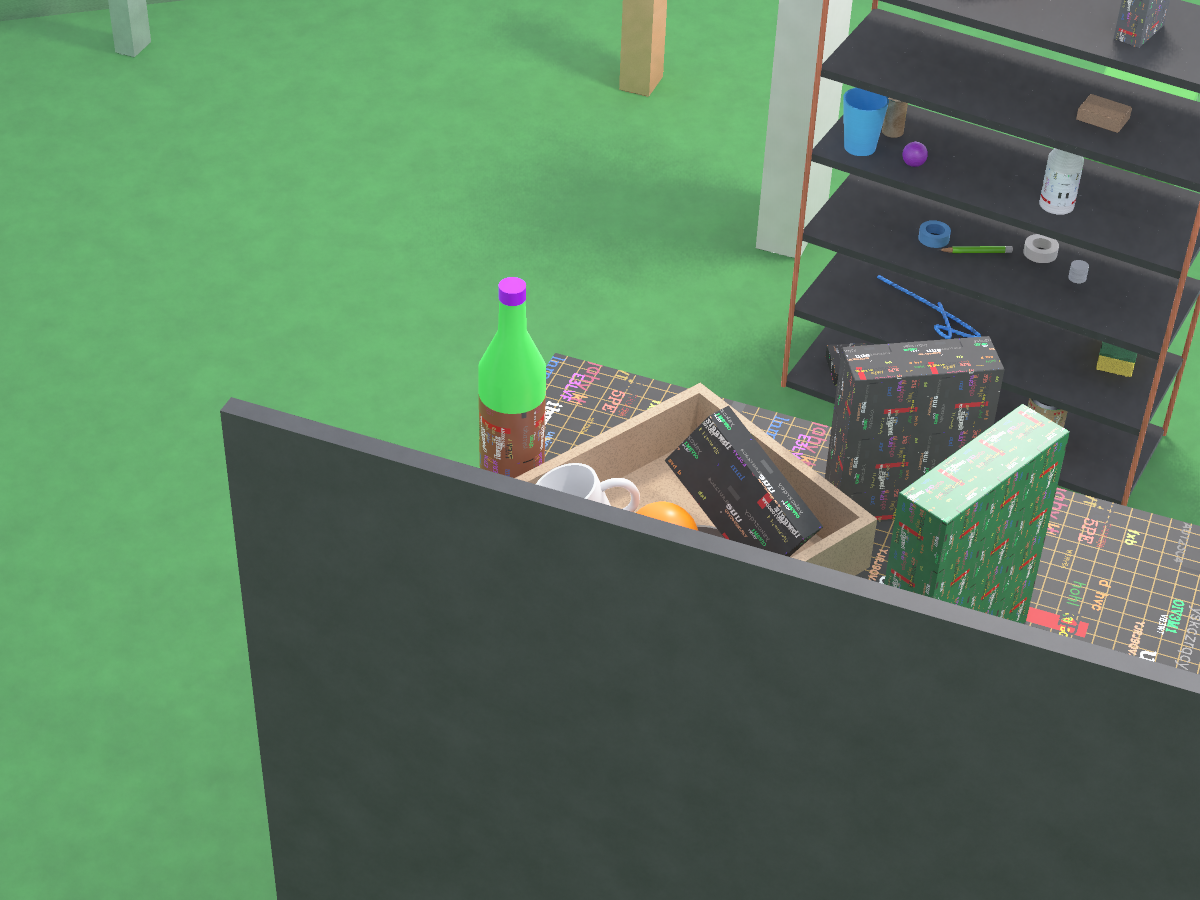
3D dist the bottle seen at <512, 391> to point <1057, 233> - 1.26 meters
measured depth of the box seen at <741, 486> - 2.36 meters
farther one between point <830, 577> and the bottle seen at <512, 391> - the bottle seen at <512, 391>
